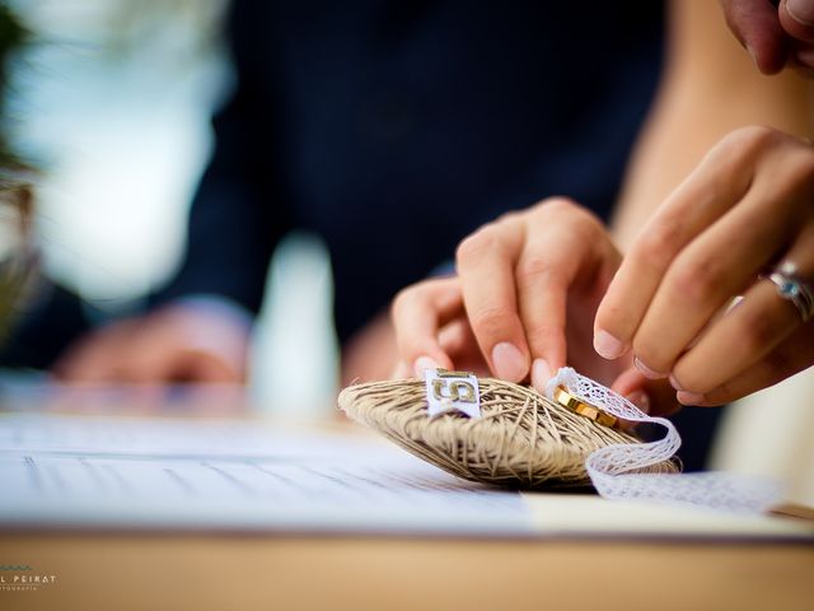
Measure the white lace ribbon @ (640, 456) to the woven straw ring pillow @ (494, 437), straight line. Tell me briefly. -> 55 millimeters
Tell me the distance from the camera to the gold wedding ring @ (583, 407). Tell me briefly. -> Roughly 366 millimeters from the viewpoint.
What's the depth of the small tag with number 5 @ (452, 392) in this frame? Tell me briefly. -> 347 millimeters or so.
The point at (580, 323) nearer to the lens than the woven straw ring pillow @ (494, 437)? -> No
